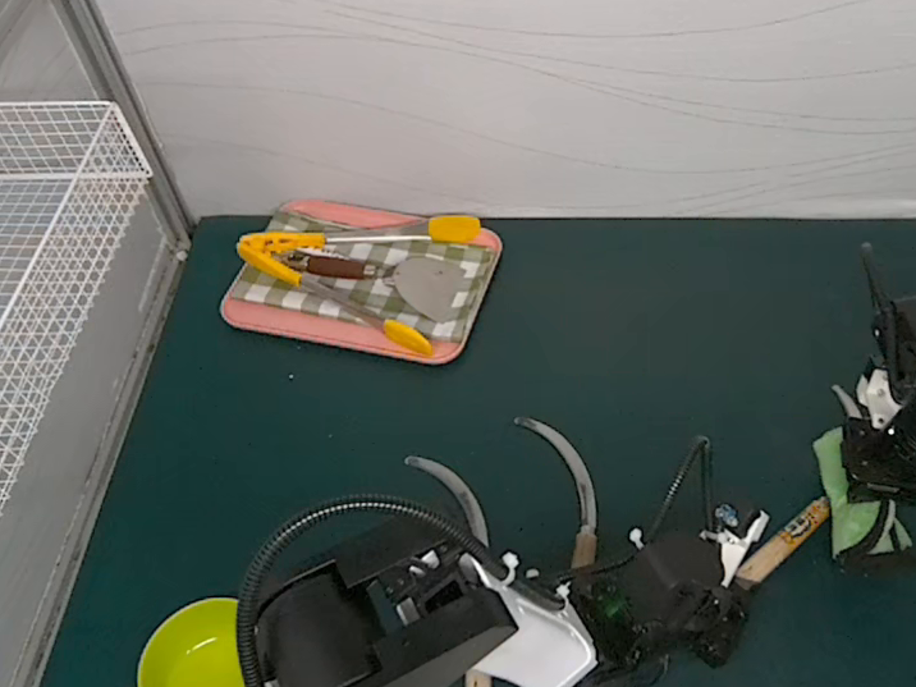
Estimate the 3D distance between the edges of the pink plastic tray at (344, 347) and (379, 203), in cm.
22.3
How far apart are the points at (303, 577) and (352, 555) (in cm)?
2.8
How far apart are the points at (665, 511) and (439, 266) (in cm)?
56.1
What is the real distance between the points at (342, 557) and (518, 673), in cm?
16.6
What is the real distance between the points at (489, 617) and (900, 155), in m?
0.928
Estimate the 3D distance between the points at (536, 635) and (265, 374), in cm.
61.0
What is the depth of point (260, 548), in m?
0.492
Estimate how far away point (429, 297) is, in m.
1.144
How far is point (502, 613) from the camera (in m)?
0.524
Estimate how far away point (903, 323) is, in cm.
80.0
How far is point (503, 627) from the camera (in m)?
0.506
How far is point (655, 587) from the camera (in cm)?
71.2
